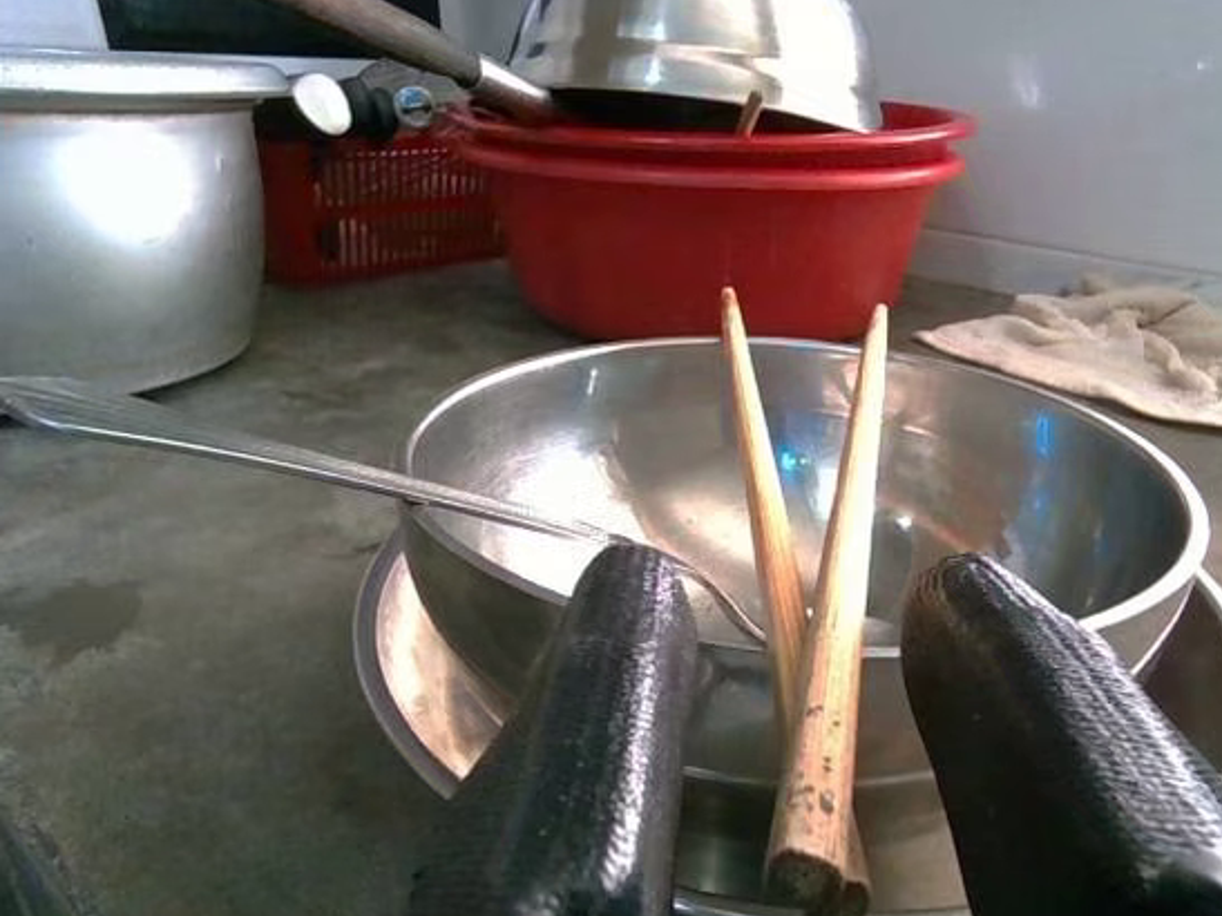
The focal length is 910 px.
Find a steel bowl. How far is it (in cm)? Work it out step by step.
Position in the image: (617, 56)
Endpoints: (515, 44), (868, 56)
Size in pixels = sqrt((868 - 515)**2 + (56 - 44)**2) = 353 px
Real size ~ 17.1 cm
Distance = focal length * real size / size in pixels = 910 * 17.1 / 353 = 44.1 cm
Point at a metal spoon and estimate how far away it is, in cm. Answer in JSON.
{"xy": [68, 405], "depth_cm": 11.3}
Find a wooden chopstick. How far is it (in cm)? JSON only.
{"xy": [812, 852], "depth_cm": 7.4}
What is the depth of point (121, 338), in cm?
33.7
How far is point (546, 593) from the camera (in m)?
0.131
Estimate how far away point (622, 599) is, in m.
0.087
